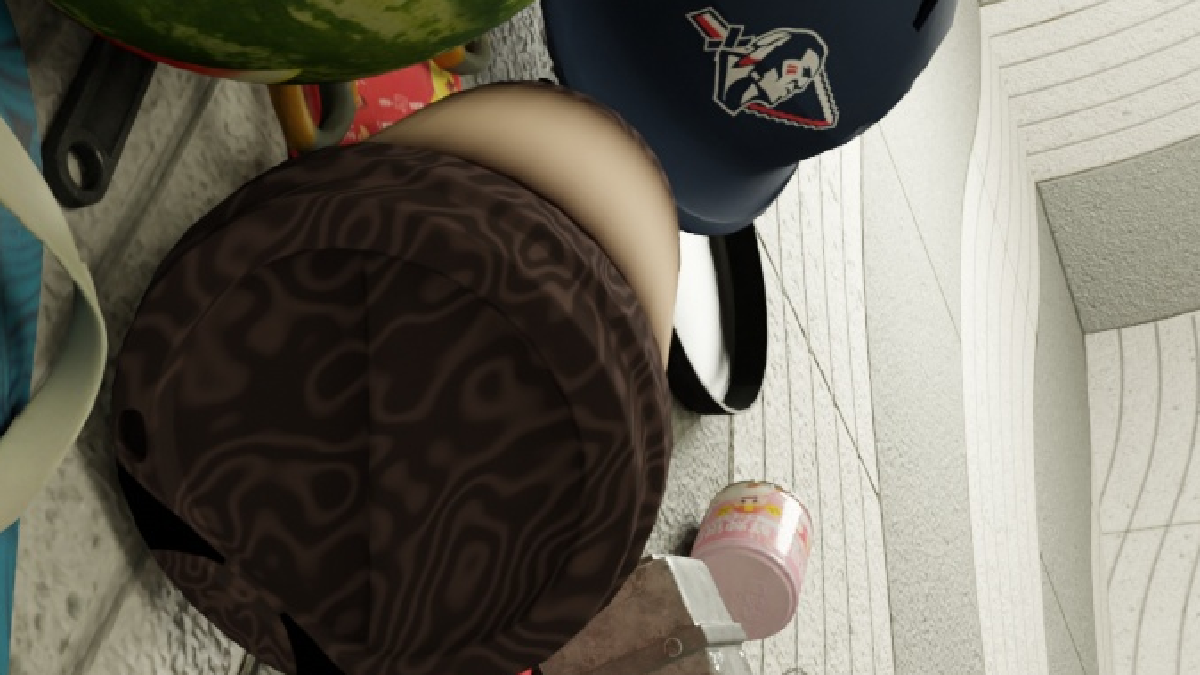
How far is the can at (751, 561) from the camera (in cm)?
95.7
